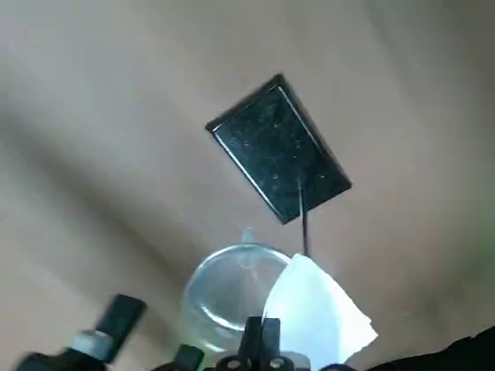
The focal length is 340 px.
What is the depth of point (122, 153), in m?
0.527
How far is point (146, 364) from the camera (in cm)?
79.8
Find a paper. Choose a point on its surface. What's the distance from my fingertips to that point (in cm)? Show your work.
Where the fingertips would meet: at (265, 333), depth ≈ 15.6 cm
Paper: at (324, 327), depth ≈ 17.1 cm
Ahead = object depth - fingertip depth = 17.1 - 15.6 = 1.5 cm
Right of the fingertips ≈ 2.9 cm
Down from the fingertips ≈ 0.3 cm
Straight-line distance = √(ahead² + right² + down²) = √(1.5² + 2.9² + 0.3²) = 3.3 cm
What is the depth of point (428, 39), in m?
0.449
